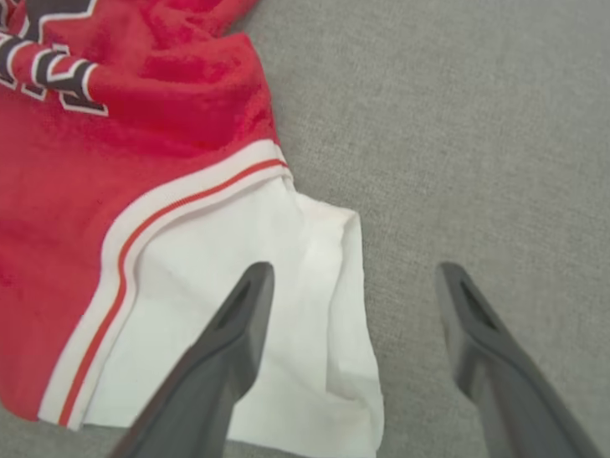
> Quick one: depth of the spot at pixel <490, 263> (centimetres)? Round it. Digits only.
20
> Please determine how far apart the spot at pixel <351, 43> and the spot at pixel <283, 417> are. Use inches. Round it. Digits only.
8
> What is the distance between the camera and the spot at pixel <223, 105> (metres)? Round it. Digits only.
0.19
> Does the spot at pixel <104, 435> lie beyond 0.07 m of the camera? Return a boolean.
true
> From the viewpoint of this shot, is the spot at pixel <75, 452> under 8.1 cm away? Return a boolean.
false
